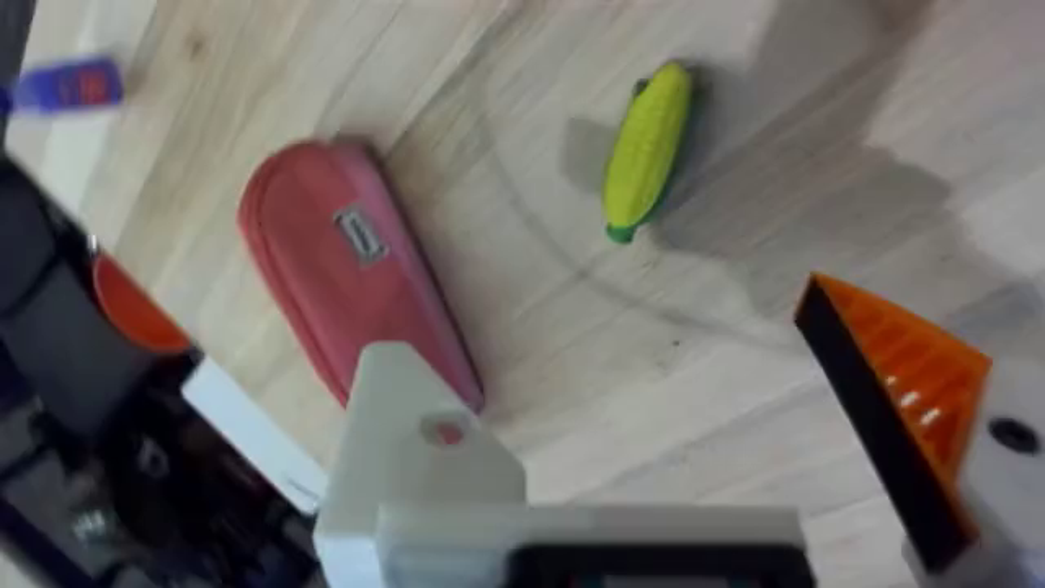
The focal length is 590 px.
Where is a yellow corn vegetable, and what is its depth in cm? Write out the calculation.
Position in the image: (658, 111)
Edges: (615, 241), (675, 63)
Size in the image = sqrt((675 - 615)^2 + (241 - 63)^2) = 188 px
Actual size ≈ 9.4 cm
Depth = focal length * actual size / size in the image = 590 * 9.4 / 188 = 29.5 cm
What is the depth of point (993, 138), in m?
0.274
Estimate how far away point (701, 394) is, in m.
0.374
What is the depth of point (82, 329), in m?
1.013
